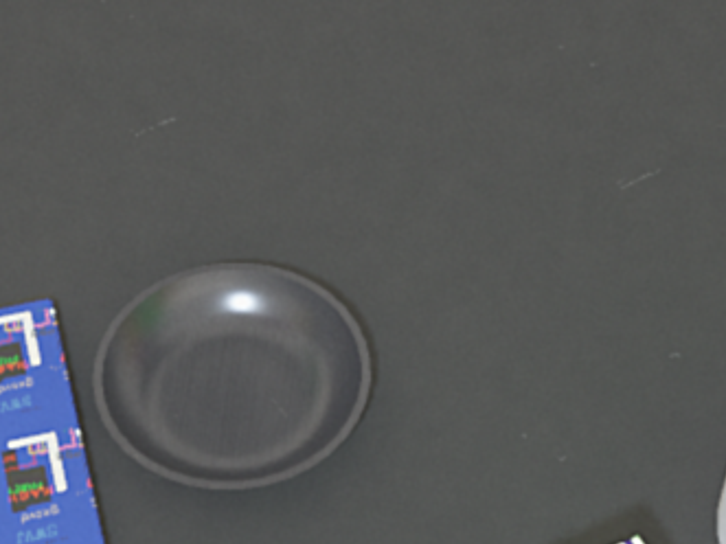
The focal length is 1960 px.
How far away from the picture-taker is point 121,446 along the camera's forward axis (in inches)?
26.01

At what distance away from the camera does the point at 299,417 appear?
686 millimetres

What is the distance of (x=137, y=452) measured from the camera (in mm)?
659

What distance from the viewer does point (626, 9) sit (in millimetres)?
820

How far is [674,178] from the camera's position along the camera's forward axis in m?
0.76

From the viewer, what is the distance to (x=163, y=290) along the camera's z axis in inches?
27.68

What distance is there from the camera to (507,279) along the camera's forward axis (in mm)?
731

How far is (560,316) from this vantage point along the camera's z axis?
0.72 metres
